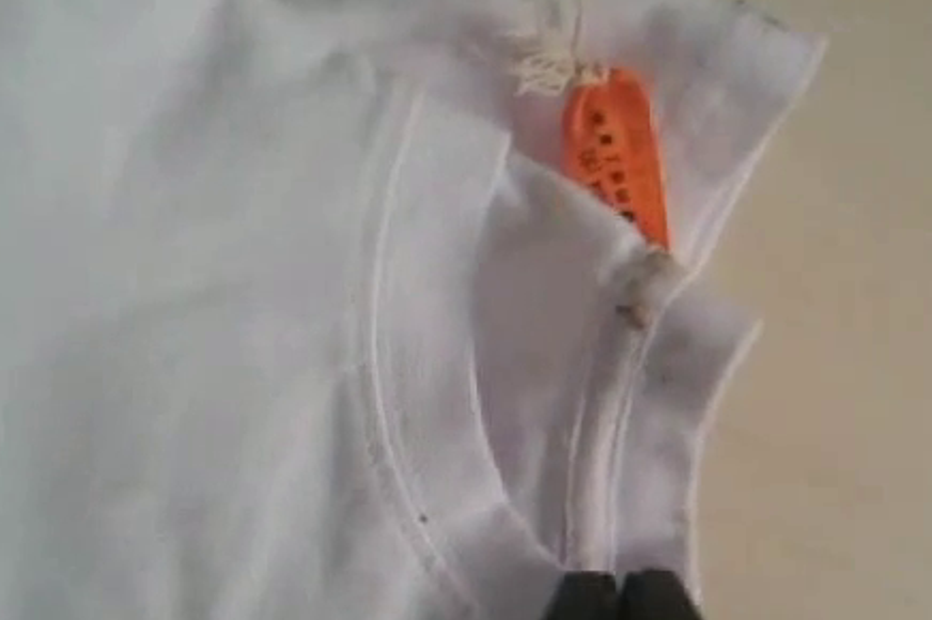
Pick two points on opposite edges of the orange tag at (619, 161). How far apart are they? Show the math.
Real size ≈ 1.9 cm
Edges: (563, 168), (658, 157)
Apparent size = √((658 − 563)² + (168 − 157)²) = 96 px
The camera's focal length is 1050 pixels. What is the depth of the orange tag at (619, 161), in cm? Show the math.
Depth = focal length × real size ÷ apparent size = 1050 × 1.9 ÷ 96 = 20.8 cm
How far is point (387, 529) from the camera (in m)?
0.206
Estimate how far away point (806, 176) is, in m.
0.249
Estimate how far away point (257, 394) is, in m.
0.201
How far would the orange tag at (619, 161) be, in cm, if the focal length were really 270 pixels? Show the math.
Depth = focal length × real size ÷ apparent size = 270 × 1.9 ÷ 96 = 5.3 cm
